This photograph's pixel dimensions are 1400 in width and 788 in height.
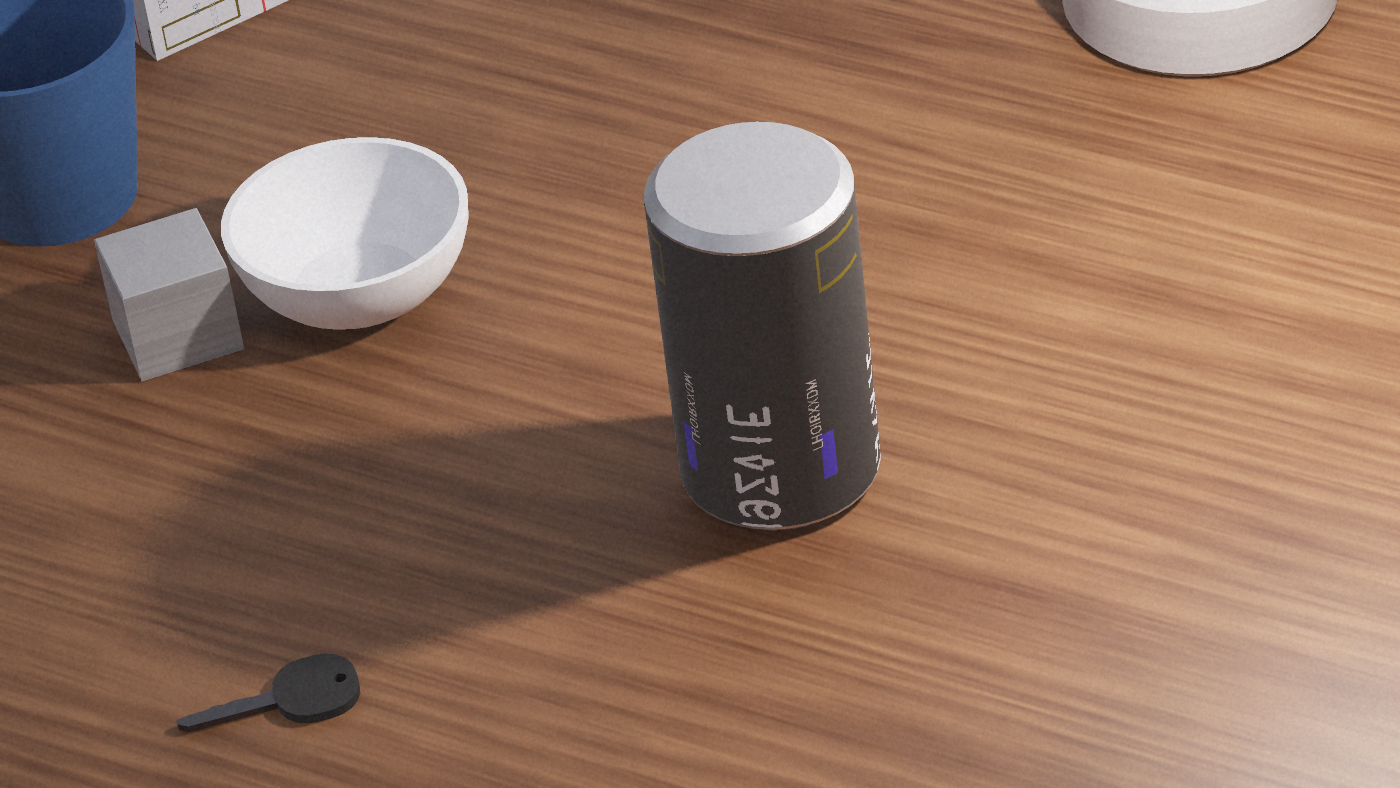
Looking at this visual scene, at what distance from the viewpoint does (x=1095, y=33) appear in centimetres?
163.7

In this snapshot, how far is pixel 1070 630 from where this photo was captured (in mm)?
1415

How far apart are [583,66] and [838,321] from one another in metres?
0.287

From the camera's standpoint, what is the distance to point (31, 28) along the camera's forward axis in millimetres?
1635

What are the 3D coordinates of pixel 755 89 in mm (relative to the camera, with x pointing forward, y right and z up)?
(1651, 20, 111)

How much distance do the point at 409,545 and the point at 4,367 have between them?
183 mm

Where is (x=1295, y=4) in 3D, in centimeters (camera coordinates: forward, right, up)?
(161.8, 21.3, 14.0)

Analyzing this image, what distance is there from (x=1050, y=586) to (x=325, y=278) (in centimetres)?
30.4

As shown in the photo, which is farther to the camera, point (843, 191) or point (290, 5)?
point (290, 5)

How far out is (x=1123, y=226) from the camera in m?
1.568

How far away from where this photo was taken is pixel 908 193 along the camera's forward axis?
5.230 ft

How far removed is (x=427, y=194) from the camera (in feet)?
5.208

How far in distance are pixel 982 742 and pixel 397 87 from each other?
0.417m

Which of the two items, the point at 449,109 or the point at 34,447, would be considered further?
the point at 449,109

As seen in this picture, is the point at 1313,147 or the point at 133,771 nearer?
the point at 133,771

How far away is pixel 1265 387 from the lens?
149.5 cm

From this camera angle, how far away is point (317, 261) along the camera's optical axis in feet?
5.220
